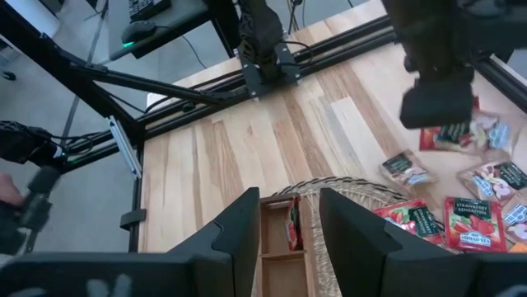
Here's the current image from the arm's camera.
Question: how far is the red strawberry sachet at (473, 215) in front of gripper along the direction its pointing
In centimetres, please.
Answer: 22.0 cm ahead.

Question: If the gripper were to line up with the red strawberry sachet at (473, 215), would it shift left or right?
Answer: I'm going with right.

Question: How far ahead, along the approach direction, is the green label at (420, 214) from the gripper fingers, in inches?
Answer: 9.3 in from the fingertips.

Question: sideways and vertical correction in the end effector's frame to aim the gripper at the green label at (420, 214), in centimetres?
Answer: Move the gripper 21.8 cm to the right and 17.1 cm down.

